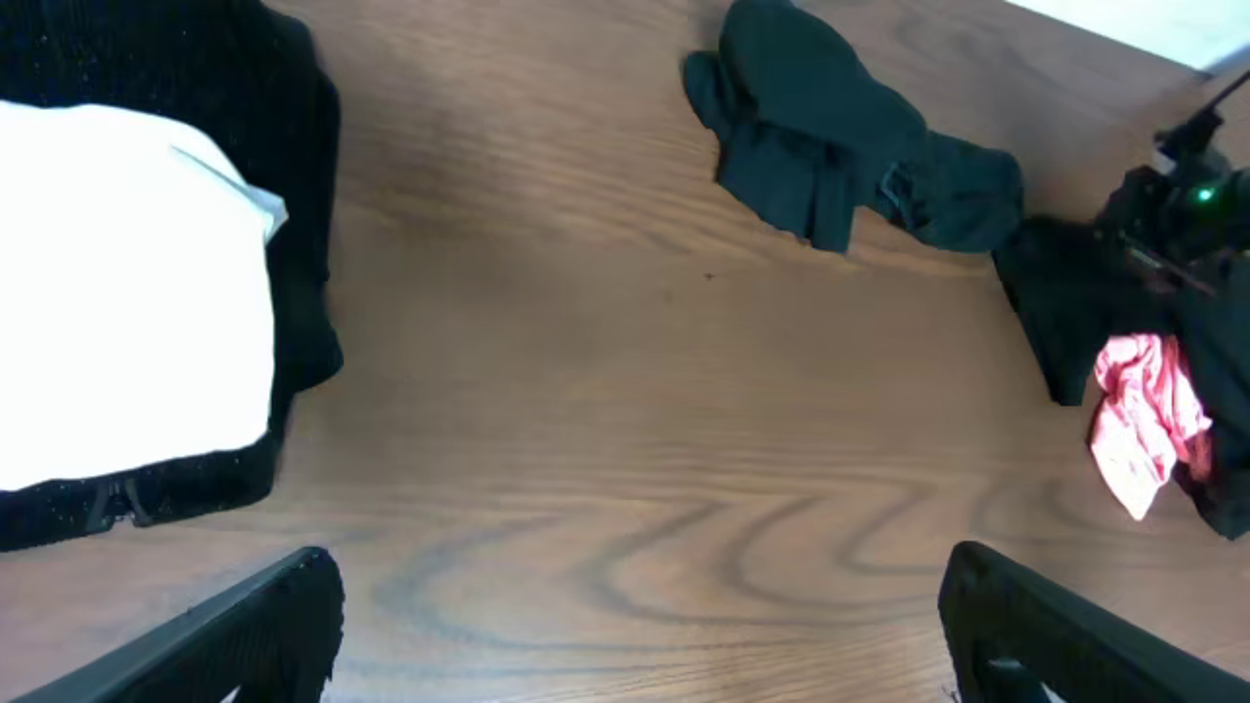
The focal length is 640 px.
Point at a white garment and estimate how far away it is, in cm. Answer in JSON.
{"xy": [137, 223], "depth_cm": 24.3}
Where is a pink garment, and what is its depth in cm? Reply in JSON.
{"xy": [1153, 426], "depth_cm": 59.3}
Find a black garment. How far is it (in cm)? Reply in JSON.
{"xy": [831, 149], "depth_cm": 48.4}
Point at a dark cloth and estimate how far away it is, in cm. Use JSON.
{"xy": [1079, 295], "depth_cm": 60.3}
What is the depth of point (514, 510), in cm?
37.6
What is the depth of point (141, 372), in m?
0.241
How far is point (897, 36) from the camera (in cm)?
62.2
